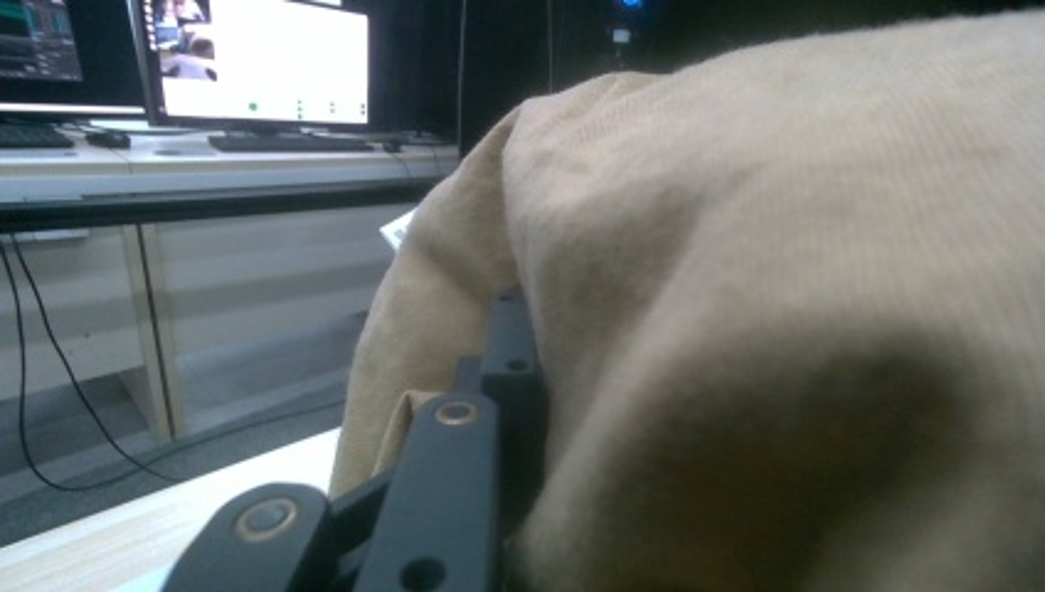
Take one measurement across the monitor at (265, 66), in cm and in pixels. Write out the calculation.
True size ≈ 62.0 cm
Edge pixels: (146, 66), (370, 66)
Size in the image = 370 − 146 = 224 px
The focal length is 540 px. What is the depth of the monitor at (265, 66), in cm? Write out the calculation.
Distance from the camera = focal length × true size / size in the image = 540 × 62.0 / 224 = 149.5 cm
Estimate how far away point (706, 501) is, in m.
0.058
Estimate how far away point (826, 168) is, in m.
0.061
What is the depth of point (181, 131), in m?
1.444
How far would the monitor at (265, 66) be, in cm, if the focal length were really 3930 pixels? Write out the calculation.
Distance from the camera = focal length × true size / size in the image = 3930 × 62.0 / 224 = 1087.8 cm
